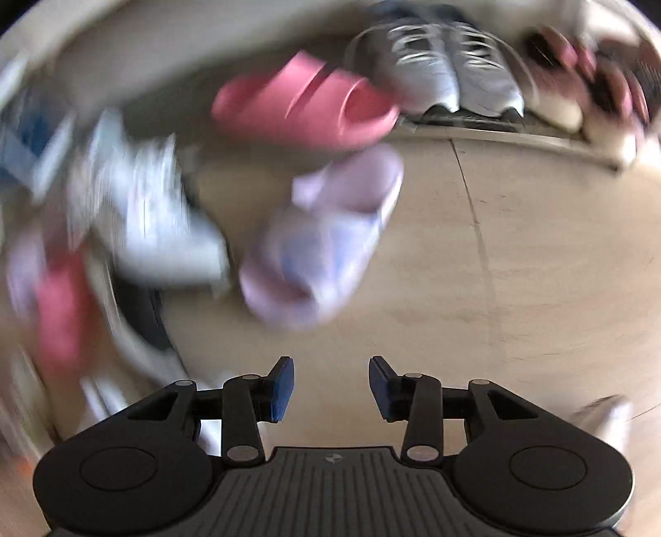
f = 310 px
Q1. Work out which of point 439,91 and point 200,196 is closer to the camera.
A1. point 439,91

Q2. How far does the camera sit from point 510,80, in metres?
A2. 0.298m

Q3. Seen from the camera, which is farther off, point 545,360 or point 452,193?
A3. point 452,193

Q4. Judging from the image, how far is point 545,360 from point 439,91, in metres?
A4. 0.348m

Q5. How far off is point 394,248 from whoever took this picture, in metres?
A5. 0.351m

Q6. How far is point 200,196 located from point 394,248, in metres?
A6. 0.286m

